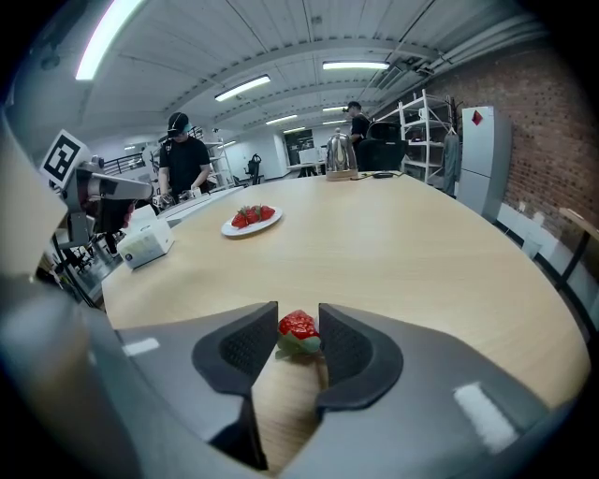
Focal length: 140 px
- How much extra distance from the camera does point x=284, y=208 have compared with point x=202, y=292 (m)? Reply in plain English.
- By about 0.233m.
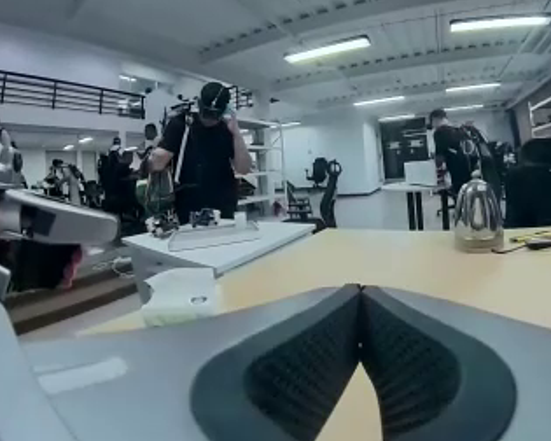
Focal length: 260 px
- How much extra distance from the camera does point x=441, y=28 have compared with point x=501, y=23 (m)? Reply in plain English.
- By about 0.875m.
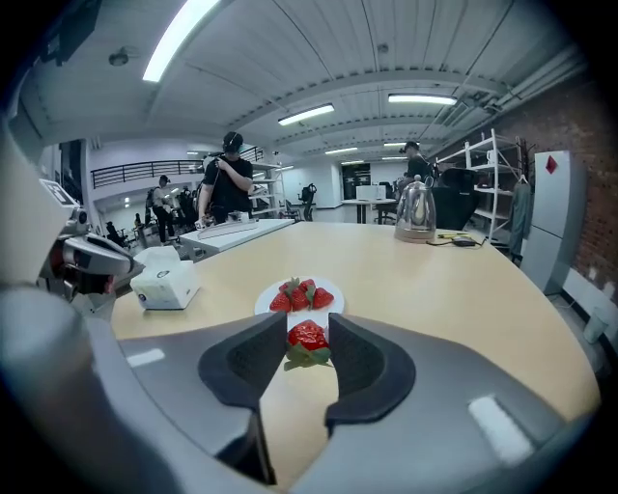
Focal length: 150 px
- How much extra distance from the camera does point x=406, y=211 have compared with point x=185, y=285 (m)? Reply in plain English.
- By about 0.207m.
